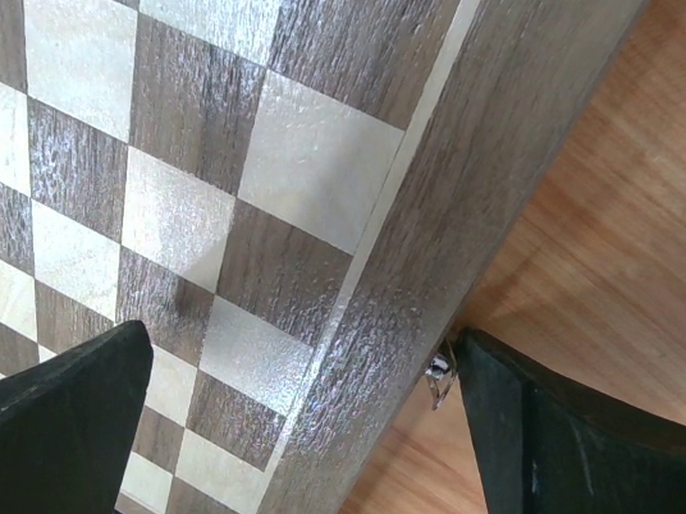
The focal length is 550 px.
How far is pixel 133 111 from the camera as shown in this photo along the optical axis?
0.129 metres

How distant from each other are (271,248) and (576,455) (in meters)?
0.081

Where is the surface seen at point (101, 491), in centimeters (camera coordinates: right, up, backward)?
(-5.2, -5.0, -11.4)

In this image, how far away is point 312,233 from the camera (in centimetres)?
12.9

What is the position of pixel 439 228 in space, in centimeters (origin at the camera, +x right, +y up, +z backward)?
(2.1, 0.6, -11.9)

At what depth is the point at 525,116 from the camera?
4.12 inches

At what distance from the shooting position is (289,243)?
0.132 meters

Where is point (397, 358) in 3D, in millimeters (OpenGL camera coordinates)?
(14, -26, -139)

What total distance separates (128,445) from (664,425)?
0.370ft

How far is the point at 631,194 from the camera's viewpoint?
0.392ft

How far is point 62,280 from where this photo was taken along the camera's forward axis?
6.58 inches

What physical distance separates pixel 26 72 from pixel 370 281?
100 millimetres

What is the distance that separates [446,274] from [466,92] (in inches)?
1.56

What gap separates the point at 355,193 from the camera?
121 mm

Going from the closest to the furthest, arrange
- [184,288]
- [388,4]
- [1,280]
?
[388,4] < [184,288] < [1,280]

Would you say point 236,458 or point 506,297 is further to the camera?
point 236,458

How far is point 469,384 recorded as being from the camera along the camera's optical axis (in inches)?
5.38

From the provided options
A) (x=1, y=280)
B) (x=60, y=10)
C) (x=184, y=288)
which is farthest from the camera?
(x=1, y=280)

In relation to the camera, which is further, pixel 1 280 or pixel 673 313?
pixel 1 280

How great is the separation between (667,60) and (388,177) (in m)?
0.057

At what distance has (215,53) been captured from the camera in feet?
0.379

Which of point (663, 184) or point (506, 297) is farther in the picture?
point (506, 297)
